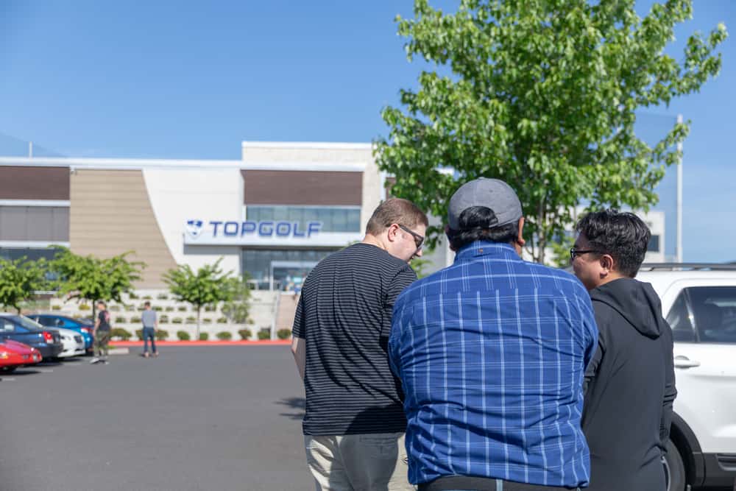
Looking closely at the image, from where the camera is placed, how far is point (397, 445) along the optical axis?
3307mm

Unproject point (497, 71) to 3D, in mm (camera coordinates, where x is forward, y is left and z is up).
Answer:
(11398, -1991, 2674)

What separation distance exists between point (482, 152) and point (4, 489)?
7.33 metres

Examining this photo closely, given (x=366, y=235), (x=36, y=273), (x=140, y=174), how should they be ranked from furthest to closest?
(x=140, y=174) → (x=36, y=273) → (x=366, y=235)

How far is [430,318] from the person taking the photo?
7.17 ft

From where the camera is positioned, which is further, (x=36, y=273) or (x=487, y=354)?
(x=36, y=273)

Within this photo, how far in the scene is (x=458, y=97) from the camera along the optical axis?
10.7m

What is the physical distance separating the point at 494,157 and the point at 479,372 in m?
8.81

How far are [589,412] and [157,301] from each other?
54412 mm

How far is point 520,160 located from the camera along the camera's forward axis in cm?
1111

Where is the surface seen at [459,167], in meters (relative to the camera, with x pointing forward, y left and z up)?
(11.22, -1.38, 1.18)

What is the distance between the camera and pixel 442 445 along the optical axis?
6.94 ft

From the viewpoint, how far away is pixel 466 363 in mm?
2115

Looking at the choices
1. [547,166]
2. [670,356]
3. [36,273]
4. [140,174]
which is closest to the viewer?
[670,356]

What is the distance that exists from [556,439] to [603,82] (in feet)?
29.9

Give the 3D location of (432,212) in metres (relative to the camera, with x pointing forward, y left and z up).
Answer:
(11.51, -1.00, 0.51)

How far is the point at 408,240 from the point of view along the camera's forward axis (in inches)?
140

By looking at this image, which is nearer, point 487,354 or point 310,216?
point 487,354

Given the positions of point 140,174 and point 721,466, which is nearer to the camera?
point 721,466

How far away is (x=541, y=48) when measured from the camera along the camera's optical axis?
1030 cm

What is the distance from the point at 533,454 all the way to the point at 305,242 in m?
58.8

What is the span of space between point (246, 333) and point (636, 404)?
36941 millimetres

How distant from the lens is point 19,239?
5931 cm
